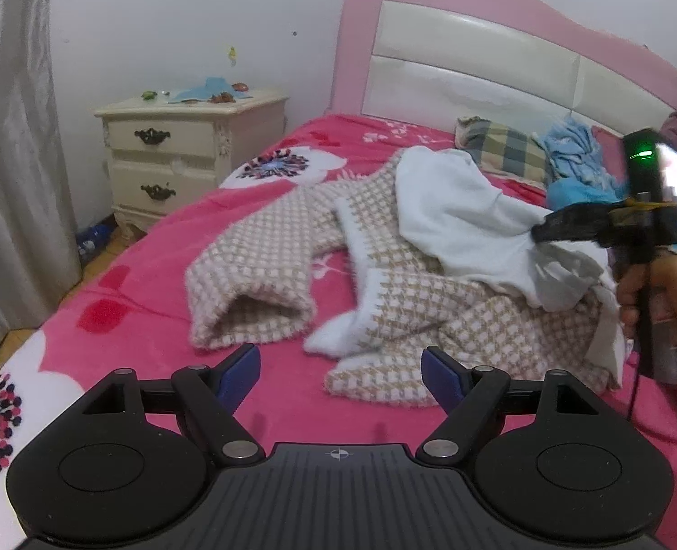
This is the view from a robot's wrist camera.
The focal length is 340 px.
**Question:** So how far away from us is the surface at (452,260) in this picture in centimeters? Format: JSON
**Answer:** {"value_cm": 29.8}

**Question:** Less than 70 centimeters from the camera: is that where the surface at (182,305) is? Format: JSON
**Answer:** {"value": true}

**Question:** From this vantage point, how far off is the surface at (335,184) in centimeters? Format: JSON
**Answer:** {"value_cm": 47.3}

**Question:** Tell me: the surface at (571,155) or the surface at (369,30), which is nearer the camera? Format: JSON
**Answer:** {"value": "surface at (571,155)"}

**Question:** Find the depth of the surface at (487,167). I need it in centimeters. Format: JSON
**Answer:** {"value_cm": 69.7}

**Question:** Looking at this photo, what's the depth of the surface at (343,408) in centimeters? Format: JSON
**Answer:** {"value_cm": 23.4}

